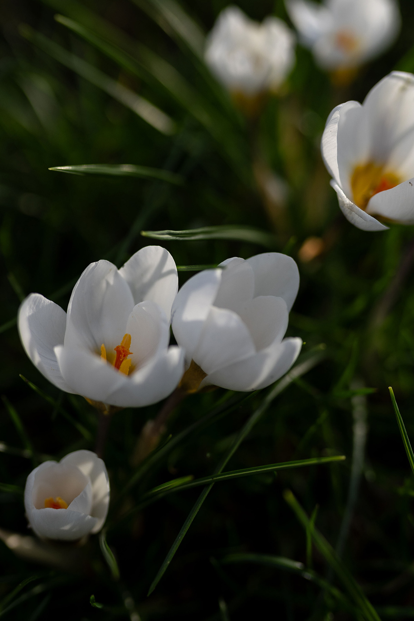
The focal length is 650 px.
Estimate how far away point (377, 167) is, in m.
0.271
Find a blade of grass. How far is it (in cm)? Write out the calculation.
Pixel: (229, 455)
Edge pixels: (148, 593), (317, 354)
Apparent span = √((317 − 148)² + (593 − 354)²) = 293 px
Physical span ≈ 11.1 cm
Distance = focal length × physical span ÷ apparent span = 650 × 11.1 ÷ 293 = 24.6 cm
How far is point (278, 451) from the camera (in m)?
0.331
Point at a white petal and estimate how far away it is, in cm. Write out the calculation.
Pixel: (257, 367)
Edge pixels: (201, 387), (300, 347)
Apparent span = √((300 − 201)² + (387 − 347)²) = 107 px
Physical span ≈ 3.2 cm
Distance = focal length × physical span ÷ apparent span = 650 × 3.2 ÷ 107 = 19.4 cm
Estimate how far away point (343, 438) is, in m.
0.335
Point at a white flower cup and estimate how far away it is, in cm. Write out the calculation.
Pixel: (110, 333)
Edge pixels: (39, 370), (177, 289)
Apparent span = √((177 − 39)² + (370 − 289)²) = 160 px
Physical span ≈ 5.1 cm
Distance = focal length × physical span ÷ apparent span = 650 × 5.1 ÷ 160 = 20.7 cm
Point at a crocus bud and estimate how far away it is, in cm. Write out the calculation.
Pixel: (237, 323)
Edge pixels: (194, 391), (276, 252)
Apparent span = √((276 − 194)² + (391 − 252)²) = 161 px
Physical span ≈ 4.9 cm
Distance = focal length × physical span ÷ apparent span = 650 × 4.9 ÷ 161 = 19.8 cm
